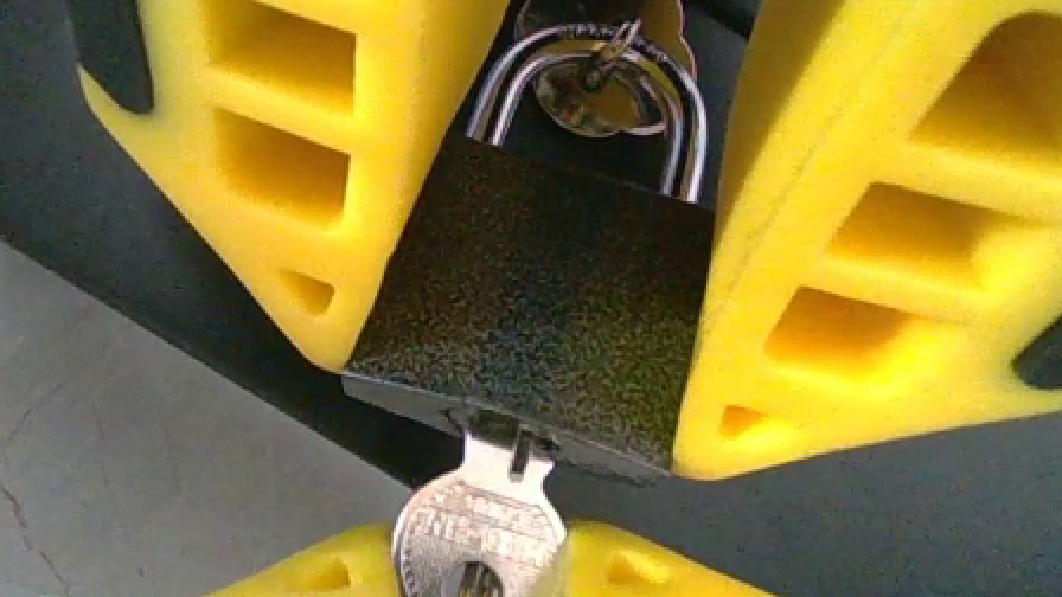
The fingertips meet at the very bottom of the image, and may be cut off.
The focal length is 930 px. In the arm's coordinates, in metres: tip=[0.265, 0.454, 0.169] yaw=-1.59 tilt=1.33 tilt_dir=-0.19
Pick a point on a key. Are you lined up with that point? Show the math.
Key: pixel (487, 512)
Where the gripper would land if lowered straight down: (482, 576)
Error right in the picture ~ -0.003 m
Error up in the picture ~ 0.004 m
Picture right, in the arm's axes = (cos(yaw), sin(yaw)) = (cos(-1.59), sin(-1.59)) = (-0.019, -1.000)
Picture up, in the arm's axes = (-sin(yaw), cos(yaw)) = (1.000, -0.019)
Move = error right * picture right + error up * picture up = -0.003 * (-0.019, -1.000) + 0.004 * (1.000, -0.019) = (0.004, 0.003) m
Target = tip + move = (0.265, 0.454) + (0.004, 0.003) = (0.269, 0.457) m
Length of the move = sqrt(0.004**2 + 0.003**2) = 0.005 m
Lined up (within 0.02 m)? 0.005 < 0.02, so yes
